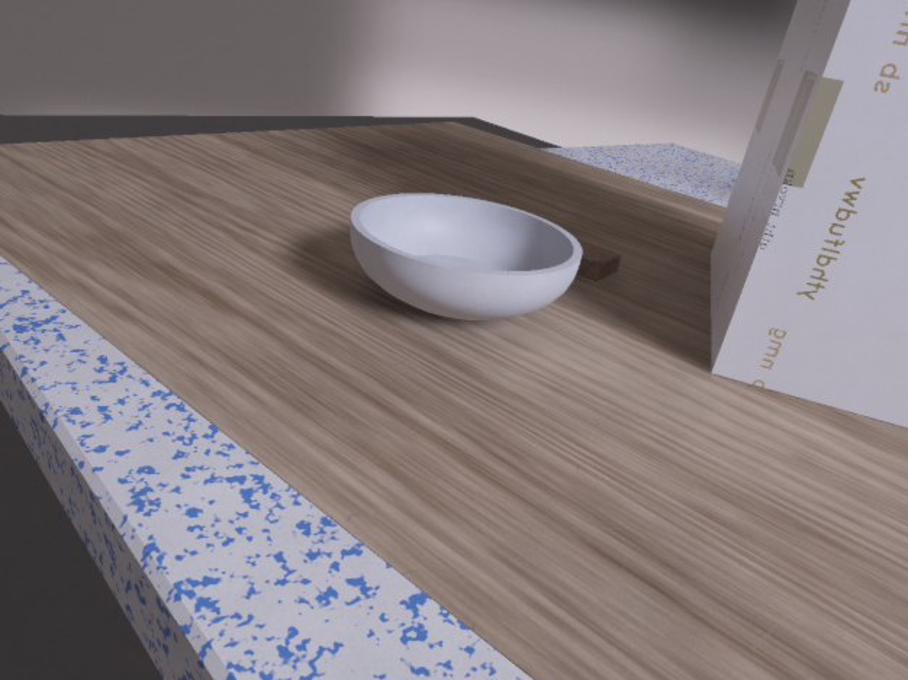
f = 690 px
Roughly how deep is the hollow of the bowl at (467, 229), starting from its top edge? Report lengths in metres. About 0.022 m
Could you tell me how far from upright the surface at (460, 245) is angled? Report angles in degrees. About 48 deg
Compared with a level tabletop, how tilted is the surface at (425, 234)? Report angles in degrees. About 52 deg
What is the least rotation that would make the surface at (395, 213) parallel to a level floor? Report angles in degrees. About 81 deg
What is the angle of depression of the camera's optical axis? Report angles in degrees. About 27 deg
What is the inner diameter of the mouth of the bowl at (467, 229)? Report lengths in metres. About 0.080 m
